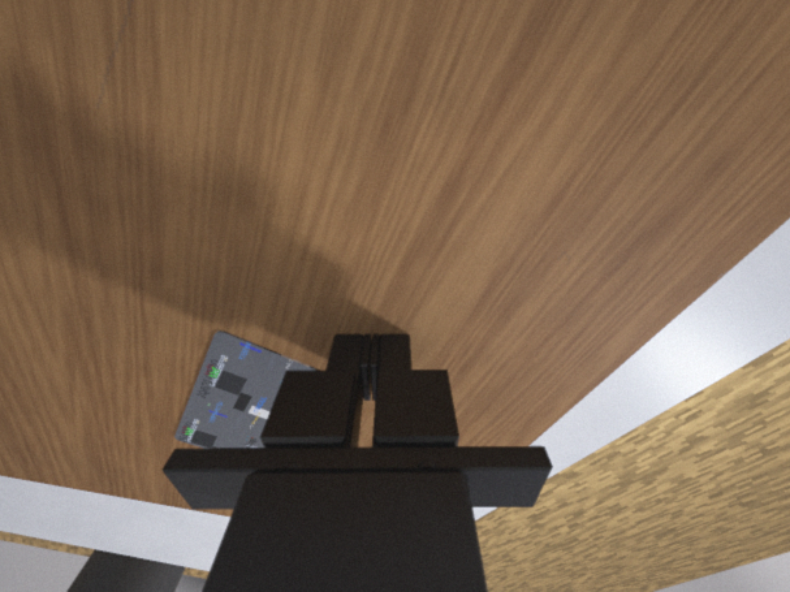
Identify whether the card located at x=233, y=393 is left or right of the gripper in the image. Left
